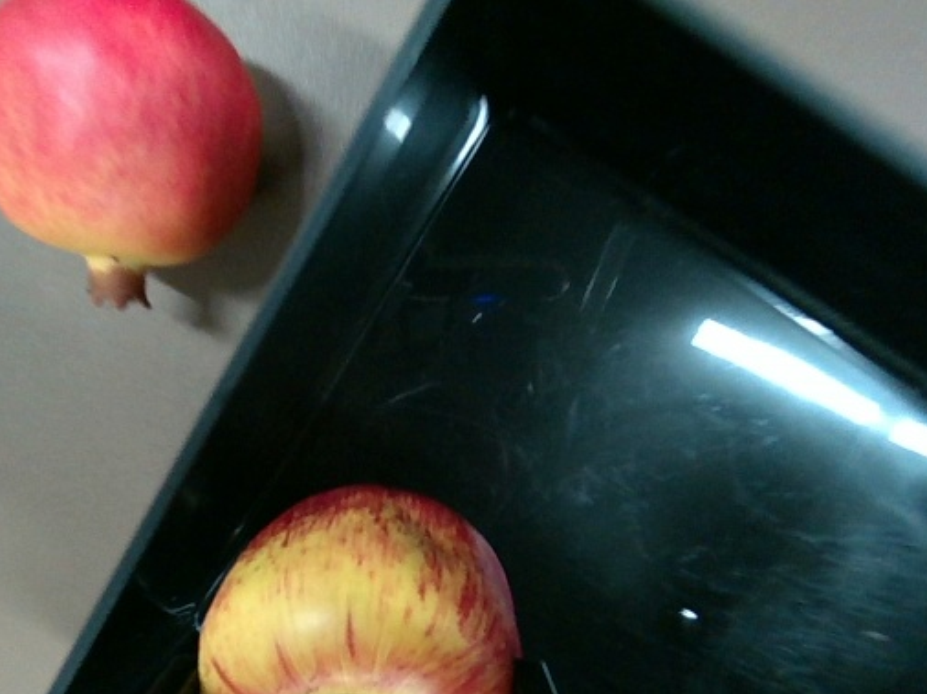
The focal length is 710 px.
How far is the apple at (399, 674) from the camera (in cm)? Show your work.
True span ≈ 6.2 cm
Opposite edges: (199, 659), (511, 683)
Span in pixels = √((511 - 199)² + (683 - 659)²) = 313 px
Depth = focal length · true span / span in pixels = 710 · 6.2 / 313 = 14.1 cm
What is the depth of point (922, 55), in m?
0.201
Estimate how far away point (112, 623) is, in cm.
16.8
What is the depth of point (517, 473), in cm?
24.3
